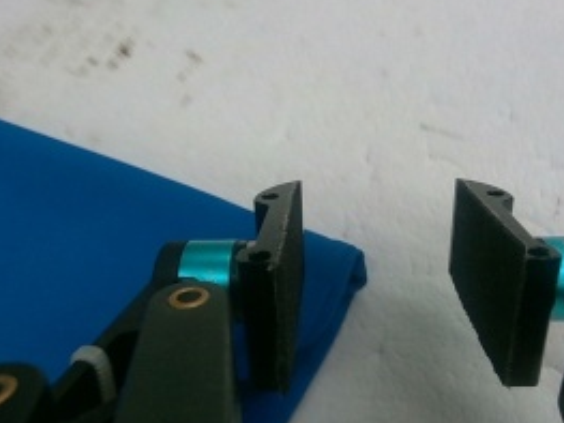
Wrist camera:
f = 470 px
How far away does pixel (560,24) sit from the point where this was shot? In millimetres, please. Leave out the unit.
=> 149
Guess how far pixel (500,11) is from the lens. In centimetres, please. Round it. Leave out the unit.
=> 16
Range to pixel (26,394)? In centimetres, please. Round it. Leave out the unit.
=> 6
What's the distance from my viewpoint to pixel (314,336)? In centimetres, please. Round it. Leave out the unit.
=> 12
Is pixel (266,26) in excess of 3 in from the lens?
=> yes
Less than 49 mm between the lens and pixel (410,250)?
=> no
